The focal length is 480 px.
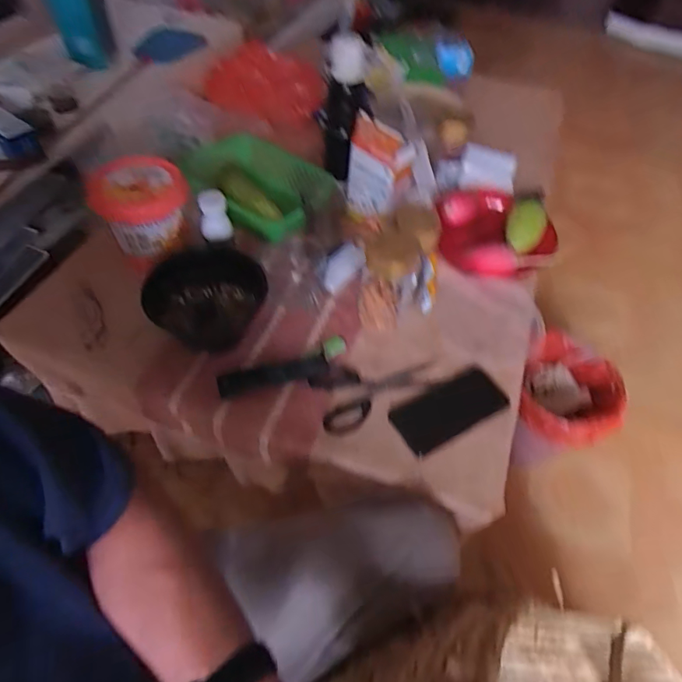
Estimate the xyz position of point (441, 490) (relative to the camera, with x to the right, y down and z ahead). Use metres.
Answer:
(0.124, 0.184, 0.592)

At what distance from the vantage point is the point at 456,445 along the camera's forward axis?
62.0cm

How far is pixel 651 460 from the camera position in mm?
1091

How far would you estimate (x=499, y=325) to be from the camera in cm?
74.8

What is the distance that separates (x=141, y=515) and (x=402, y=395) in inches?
15.46

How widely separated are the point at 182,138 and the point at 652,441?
3.940 ft

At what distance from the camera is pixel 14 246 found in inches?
33.61

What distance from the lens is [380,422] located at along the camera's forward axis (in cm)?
63.6

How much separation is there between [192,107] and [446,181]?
0.519m

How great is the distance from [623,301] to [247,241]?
3.431 ft

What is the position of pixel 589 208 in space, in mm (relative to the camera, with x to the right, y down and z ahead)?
(756, -403, 1458)

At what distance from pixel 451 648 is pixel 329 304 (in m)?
0.475

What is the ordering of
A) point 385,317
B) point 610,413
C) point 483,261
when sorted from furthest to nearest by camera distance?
point 610,413, point 483,261, point 385,317

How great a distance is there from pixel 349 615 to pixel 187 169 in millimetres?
762

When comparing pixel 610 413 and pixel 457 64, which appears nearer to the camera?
pixel 610 413

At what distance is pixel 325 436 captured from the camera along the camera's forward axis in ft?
2.025

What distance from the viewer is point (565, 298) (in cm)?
125.8

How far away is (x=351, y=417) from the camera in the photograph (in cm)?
63.6

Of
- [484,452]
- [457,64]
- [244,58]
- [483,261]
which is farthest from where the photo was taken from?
[457,64]

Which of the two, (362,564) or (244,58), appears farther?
(244,58)

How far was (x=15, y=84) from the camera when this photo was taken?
0.851 metres

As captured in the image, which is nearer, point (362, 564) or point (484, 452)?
point (362, 564)

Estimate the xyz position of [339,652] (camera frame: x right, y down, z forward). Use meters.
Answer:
(-0.001, 0.312, 0.481)
